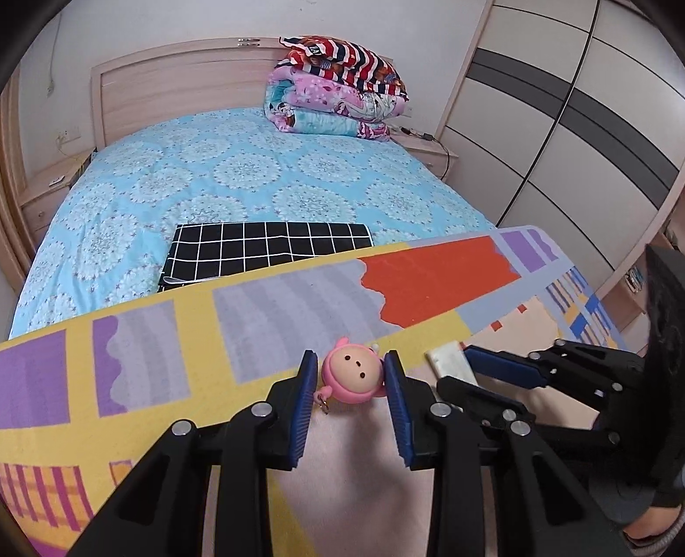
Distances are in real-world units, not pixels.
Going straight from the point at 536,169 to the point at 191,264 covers 73.3 inches.
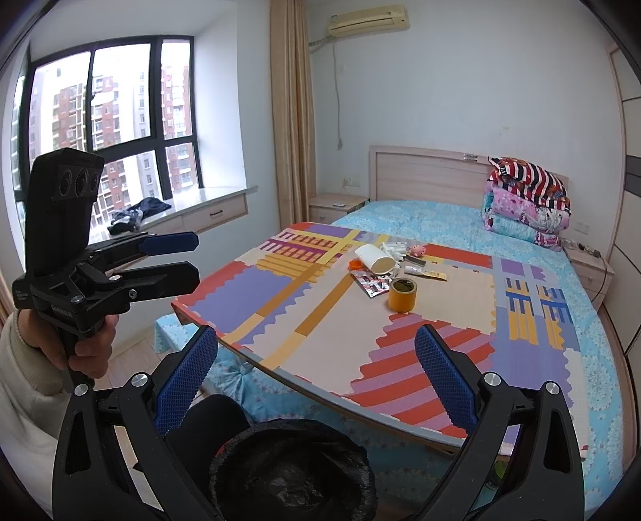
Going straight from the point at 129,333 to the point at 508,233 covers 101.9 inches.
